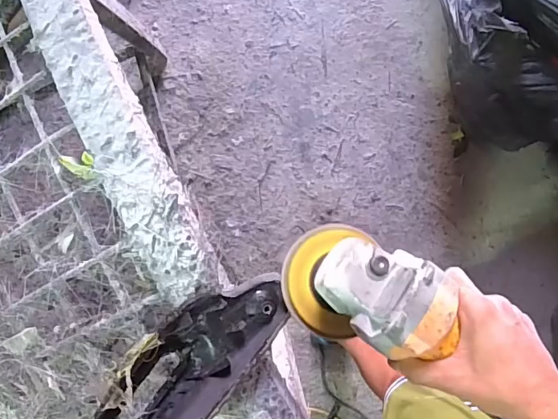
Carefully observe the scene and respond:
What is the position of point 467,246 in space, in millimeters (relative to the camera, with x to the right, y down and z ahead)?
(531, 92, 1321)

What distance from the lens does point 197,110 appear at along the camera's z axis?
1218 millimetres

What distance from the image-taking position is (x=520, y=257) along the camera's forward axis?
134.6 centimetres

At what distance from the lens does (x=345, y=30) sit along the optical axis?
4.060 feet

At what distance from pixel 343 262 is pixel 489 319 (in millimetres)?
114

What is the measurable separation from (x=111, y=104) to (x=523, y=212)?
1274mm

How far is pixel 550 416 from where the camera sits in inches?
10.98

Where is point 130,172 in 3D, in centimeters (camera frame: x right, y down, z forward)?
(-11.9, -3.2, 38.4)

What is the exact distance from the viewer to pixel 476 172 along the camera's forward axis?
1.306m

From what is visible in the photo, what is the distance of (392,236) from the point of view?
1.292 meters

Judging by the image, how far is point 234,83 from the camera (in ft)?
4.008

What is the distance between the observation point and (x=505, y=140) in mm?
1231

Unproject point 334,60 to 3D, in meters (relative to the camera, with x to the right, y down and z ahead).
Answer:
(0.139, -0.393, 1.247)

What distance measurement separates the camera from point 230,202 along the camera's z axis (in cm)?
124.5
